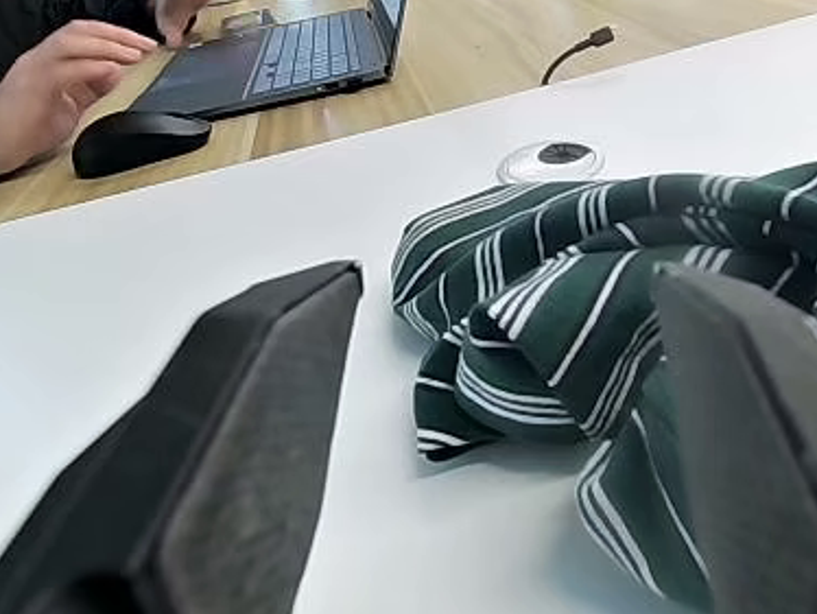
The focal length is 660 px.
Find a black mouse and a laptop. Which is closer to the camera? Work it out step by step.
Black mouse: pixel (123, 140), depth ≈ 48.3 cm
Laptop: pixel (335, 53), depth ≈ 62.1 cm
Compare the depths: 48.3 < 62.1
Answer: black mouse
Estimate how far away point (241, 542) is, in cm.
6.2
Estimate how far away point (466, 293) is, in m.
0.214
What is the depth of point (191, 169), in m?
0.462
